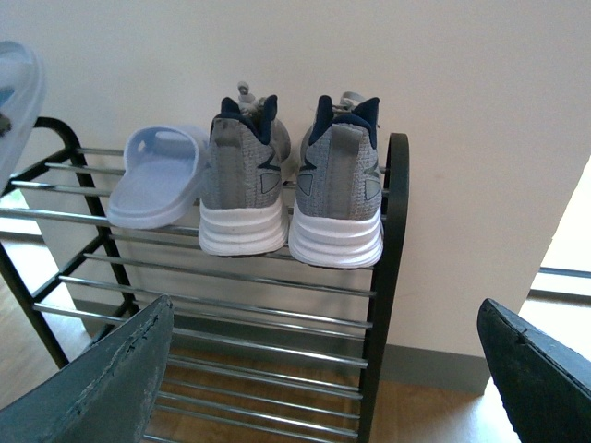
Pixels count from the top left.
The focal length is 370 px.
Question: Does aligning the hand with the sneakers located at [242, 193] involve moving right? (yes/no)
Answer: no

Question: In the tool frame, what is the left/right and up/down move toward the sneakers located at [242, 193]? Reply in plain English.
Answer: Move the gripper 5.2 cm left and 5.8 cm down.

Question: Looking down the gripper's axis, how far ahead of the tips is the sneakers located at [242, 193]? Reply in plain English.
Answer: Something like 19.8 cm.

